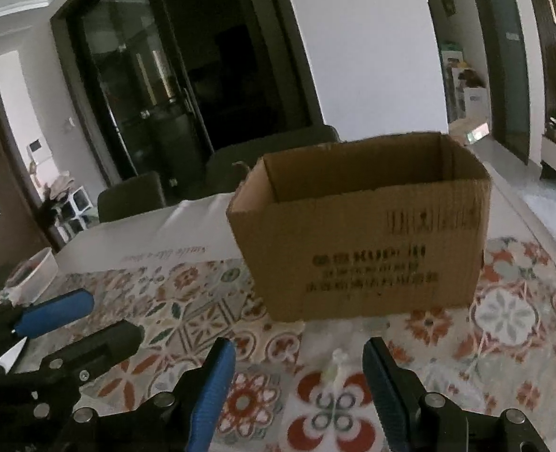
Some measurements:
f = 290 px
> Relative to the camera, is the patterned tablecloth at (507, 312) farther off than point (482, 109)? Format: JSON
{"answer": false}
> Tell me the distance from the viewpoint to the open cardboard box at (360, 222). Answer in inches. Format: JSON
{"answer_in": 9.0}
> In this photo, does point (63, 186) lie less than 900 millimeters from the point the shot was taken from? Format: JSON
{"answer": false}
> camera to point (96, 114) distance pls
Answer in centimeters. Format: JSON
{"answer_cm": 167.4}
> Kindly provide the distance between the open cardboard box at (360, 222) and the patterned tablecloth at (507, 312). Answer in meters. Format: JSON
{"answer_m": 0.199}
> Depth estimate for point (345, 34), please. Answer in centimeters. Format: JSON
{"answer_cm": 108.1}
